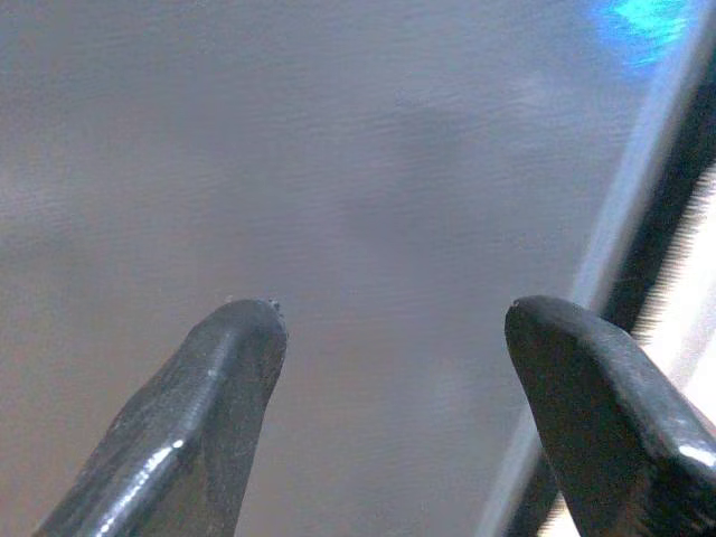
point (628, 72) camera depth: 14.6 centimeters
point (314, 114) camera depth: 16.0 centimeters
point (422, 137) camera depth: 15.9 centimeters
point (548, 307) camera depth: 8.7 centimeters
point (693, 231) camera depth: 16.1 centimeters
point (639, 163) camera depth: 15.4 centimeters
